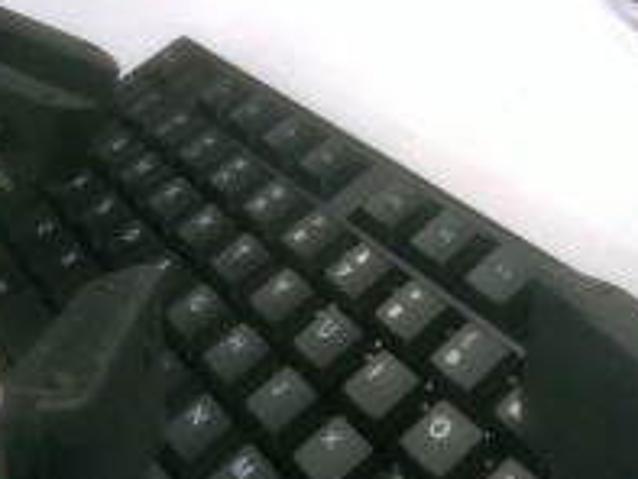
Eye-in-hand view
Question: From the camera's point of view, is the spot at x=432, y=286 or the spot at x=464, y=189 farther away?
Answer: spot at x=464, y=189

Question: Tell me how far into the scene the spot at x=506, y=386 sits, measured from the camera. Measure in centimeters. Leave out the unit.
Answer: 15.9

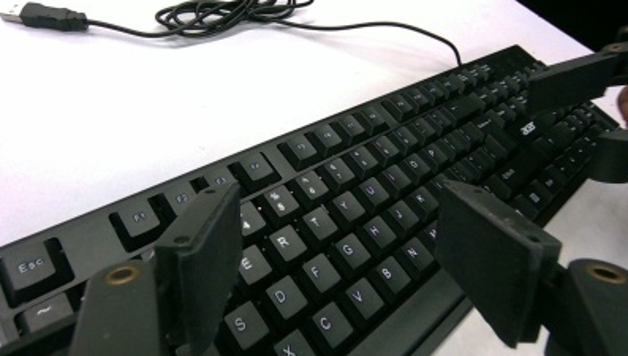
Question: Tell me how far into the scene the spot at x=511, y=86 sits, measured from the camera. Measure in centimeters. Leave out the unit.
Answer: 28.7

